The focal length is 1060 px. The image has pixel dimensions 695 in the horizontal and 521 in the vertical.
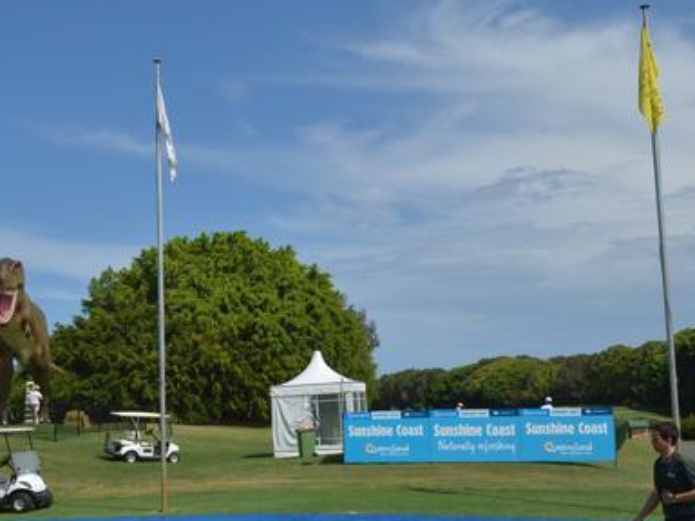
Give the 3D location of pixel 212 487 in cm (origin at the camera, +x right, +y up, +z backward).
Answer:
(-369, -622, -2880)

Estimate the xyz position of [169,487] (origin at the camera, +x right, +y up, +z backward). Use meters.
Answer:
(-4.91, -6.26, -28.91)

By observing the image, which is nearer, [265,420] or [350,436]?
[350,436]

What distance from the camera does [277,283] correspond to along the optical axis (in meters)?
72.5

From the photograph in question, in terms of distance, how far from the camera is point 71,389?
2541 inches

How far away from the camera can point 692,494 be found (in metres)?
10.6

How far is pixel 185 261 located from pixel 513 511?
5364 centimetres

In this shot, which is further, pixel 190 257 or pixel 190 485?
pixel 190 257

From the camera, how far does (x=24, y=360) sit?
111ft

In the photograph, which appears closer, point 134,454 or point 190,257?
point 134,454

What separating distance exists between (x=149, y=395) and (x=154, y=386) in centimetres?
80

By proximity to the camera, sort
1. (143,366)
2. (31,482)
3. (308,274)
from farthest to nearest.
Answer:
(308,274), (143,366), (31,482)

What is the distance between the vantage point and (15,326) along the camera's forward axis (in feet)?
107

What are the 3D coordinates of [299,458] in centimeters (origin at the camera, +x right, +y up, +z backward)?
(-170, -701, -3748)

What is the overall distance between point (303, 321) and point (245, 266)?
8.78 metres

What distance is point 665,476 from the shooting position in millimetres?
10764

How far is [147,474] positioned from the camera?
1274 inches

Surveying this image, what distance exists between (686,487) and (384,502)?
1391 cm

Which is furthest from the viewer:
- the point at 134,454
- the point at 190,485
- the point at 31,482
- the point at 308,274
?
the point at 308,274

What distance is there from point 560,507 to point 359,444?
39.1ft

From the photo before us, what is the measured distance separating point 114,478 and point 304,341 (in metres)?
36.8

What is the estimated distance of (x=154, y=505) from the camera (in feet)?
80.0

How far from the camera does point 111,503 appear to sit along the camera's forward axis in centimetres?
2518
